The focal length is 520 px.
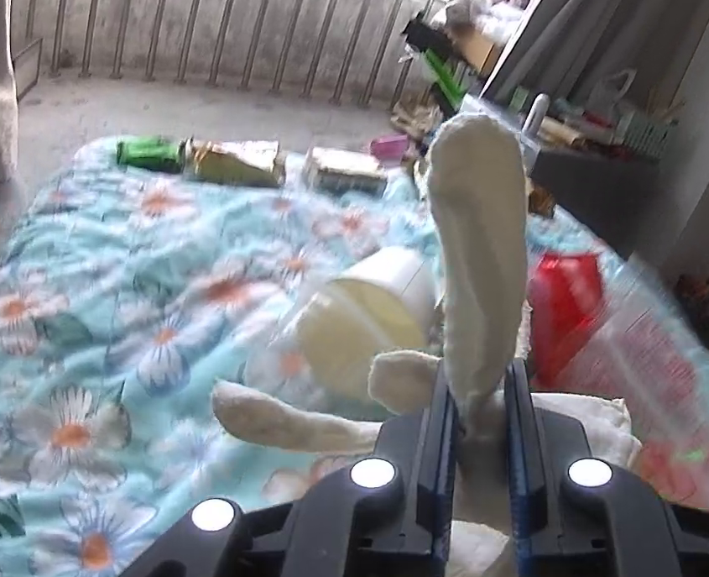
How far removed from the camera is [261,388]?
272 mm

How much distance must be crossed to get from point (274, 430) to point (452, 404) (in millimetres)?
68

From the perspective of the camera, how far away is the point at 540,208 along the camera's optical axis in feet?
1.835

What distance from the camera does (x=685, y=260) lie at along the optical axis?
1.488m

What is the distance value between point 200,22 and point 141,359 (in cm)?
209.2

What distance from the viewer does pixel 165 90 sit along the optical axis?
1957mm

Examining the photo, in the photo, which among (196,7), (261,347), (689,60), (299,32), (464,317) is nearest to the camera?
(464,317)

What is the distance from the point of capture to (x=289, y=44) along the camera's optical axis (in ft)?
6.910

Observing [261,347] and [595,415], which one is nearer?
[595,415]

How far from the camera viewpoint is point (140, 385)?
25.2cm

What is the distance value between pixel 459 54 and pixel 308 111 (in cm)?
72.3

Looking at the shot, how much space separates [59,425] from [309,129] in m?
1.897

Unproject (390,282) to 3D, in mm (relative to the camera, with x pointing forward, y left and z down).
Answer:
(257, -18, -3)

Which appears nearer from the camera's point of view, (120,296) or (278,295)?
(120,296)

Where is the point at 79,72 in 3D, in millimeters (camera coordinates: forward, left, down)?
(1884, 1261, -872)

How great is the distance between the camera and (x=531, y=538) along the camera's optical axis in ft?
0.209

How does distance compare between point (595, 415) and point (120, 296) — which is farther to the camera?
point (120, 296)

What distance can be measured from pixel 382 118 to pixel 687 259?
148.8 centimetres

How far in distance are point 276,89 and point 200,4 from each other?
1.783ft

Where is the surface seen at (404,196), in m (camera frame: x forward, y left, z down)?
(0.521, -0.050, -0.094)

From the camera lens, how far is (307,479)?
233 mm

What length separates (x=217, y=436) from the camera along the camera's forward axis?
242mm

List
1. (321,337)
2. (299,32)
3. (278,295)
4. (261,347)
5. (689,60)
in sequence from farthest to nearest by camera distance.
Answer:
(299,32)
(689,60)
(278,295)
(261,347)
(321,337)
